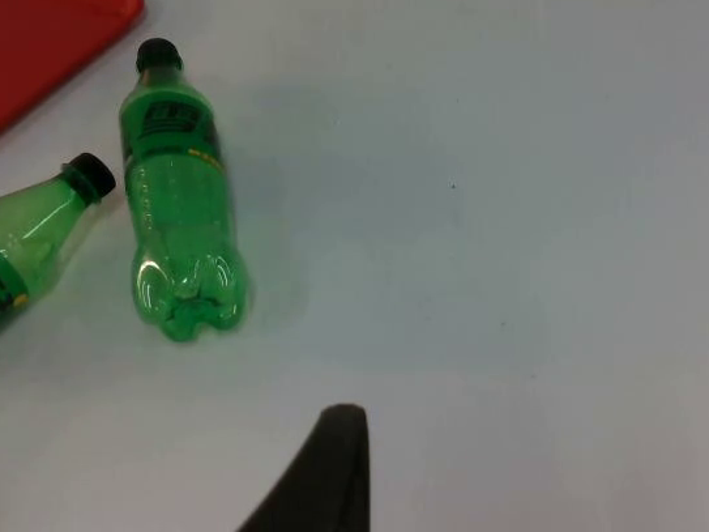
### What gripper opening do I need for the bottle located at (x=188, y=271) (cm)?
5.5 cm

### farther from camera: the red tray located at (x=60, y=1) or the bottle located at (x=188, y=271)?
the red tray

